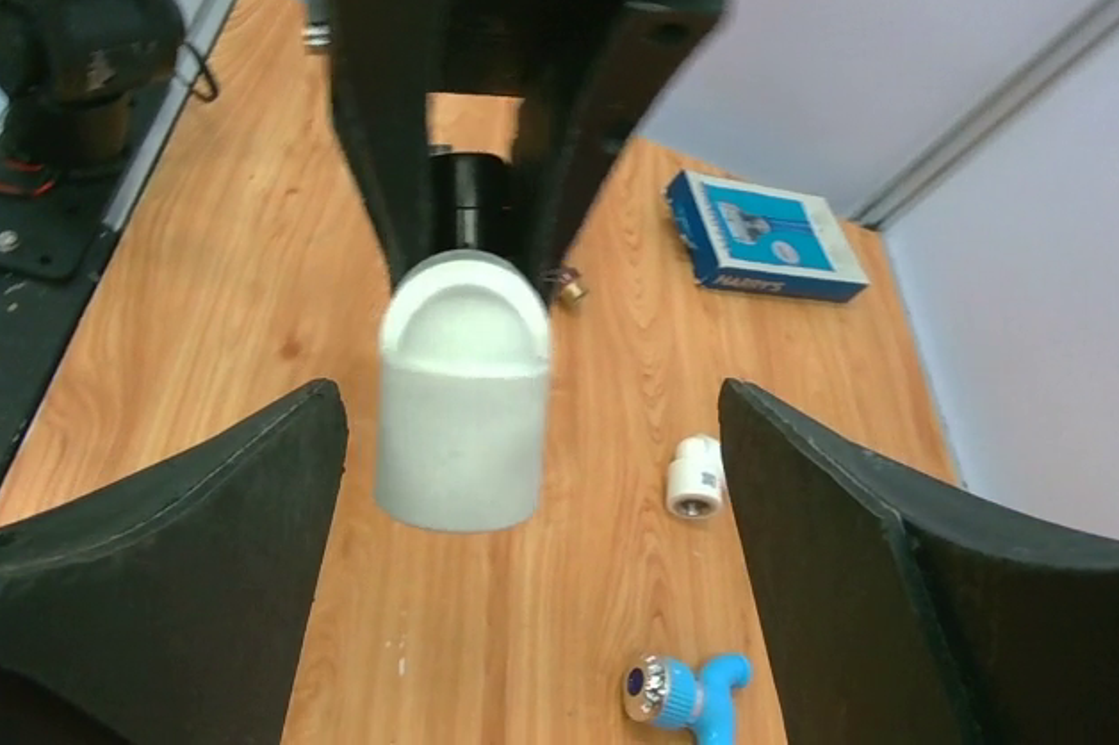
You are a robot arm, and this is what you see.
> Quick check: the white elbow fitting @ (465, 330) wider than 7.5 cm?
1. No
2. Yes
1
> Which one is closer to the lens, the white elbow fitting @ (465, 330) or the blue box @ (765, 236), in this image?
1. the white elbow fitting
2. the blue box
1
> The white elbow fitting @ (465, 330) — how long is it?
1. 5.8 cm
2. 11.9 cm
1
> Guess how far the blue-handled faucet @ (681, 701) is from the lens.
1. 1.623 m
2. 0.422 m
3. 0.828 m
2
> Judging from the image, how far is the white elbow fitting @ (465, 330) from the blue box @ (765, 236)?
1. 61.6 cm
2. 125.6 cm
1
